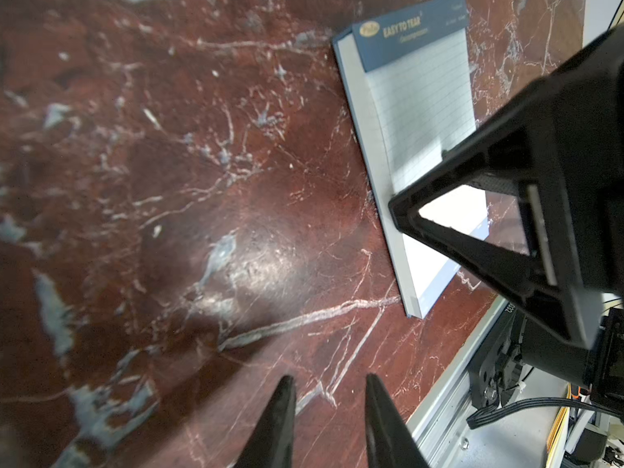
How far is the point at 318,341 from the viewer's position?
132mm

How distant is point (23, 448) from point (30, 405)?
11 millimetres

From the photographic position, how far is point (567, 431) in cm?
59.3

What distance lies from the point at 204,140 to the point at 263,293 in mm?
57

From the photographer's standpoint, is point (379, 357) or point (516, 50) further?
point (516, 50)

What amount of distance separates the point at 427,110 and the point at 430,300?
104mm

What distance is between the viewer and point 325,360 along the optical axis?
0.448ft

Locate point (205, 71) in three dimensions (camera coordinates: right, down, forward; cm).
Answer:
(-3.3, -4.8, 8.8)

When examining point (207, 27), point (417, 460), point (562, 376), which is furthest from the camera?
point (562, 376)

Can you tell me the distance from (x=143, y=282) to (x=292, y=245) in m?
0.05

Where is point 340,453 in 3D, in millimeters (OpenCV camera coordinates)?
(17, 115, 154)

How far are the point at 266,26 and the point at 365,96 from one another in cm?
4.7

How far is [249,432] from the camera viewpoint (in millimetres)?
116

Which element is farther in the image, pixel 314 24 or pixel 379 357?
pixel 379 357

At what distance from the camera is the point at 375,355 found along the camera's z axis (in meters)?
0.16

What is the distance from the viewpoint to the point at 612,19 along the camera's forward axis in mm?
343

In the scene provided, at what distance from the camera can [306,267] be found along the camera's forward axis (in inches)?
4.81

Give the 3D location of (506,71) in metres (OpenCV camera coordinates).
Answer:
(0.158, -0.124, 0.212)

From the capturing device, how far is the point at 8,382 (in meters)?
0.07

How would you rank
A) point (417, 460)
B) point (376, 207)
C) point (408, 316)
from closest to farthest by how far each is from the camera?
point (417, 460) → point (376, 207) → point (408, 316)

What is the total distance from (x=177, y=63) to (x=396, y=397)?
7.99 inches

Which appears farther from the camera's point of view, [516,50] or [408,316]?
[516,50]

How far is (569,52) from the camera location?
0.30 m
